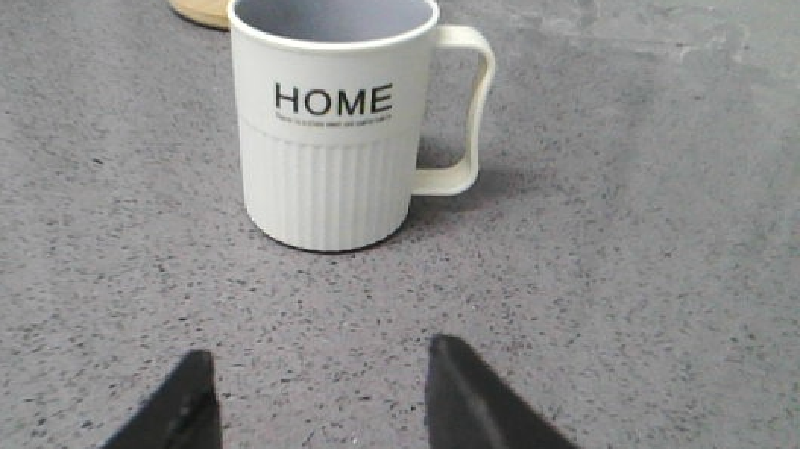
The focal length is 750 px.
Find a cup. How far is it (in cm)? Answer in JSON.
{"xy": [333, 47], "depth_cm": 26.5}
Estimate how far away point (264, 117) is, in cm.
29.1
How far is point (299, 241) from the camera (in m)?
0.32
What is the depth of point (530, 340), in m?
0.28
